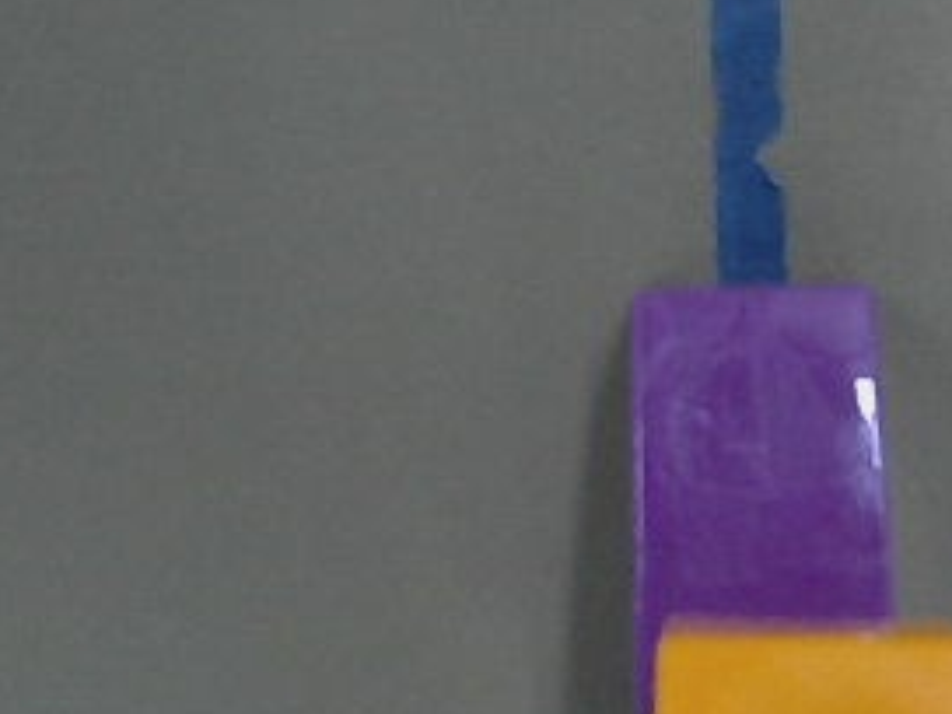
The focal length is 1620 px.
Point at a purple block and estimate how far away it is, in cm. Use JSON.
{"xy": [764, 526], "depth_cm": 19.6}
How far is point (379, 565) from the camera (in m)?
0.226
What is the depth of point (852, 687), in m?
0.152
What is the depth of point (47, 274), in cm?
22.7
